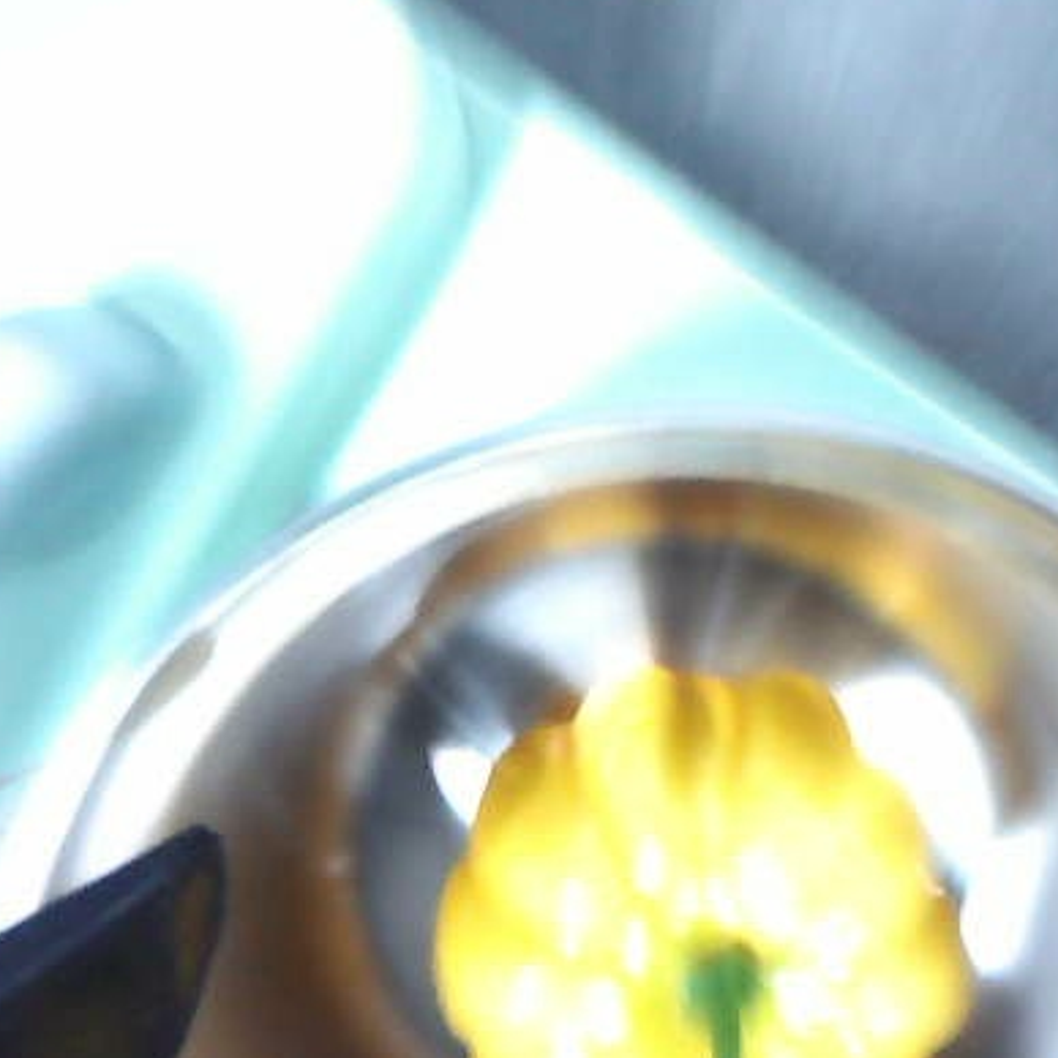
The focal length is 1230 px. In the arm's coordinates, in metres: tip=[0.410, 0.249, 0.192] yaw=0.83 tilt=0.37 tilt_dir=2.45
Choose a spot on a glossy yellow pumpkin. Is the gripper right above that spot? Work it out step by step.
Glossy yellow pumpkin: at (707, 942)
Where the gripper would land: (687, 777)
Error right in the picture ≈ 0.003 m
Error up in the picture ≈ -0.021 m
Picture right, in the arm's axes = (cos(yaw), sin(yaw)) = (cos(0.83), sin(0.83)) = (0.675, 0.738)
Picture up, in the arm's axes = (-sin(yaw), cos(yaw)) = (-0.738, 0.675)
Move = error right × picture right + error up × picture up = 0.003 × (0.675, 0.738) + (-0.021) × (-0.738, 0.675) = (0.018, -0.012) m
Goal = tip + move = (0.410, 0.249) + (0.018, -0.012) = (0.428, 0.237) m
Distance to move = √(0.018² + (-0.012)²) = 0.022 m
Lined up (within 0.02 m)? 0.022 ≥ 0.02, so no
